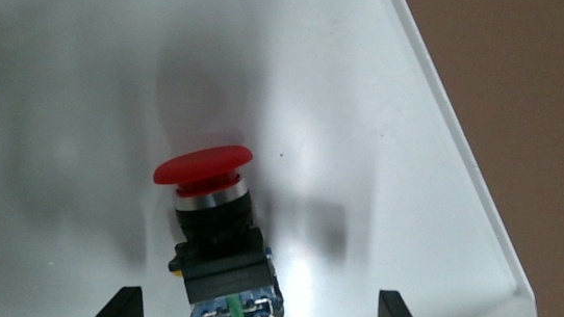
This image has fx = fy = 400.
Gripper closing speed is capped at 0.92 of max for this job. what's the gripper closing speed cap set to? 0.92 of max
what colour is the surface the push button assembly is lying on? white or light grey
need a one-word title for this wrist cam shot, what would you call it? Button
Would the jaws have to travel up or down in the wrist-cam image to be aimed directly at the button @ [213, 236]? Up
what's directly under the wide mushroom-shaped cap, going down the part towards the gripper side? A silver metal ring is just below the cap, with a black body under it.
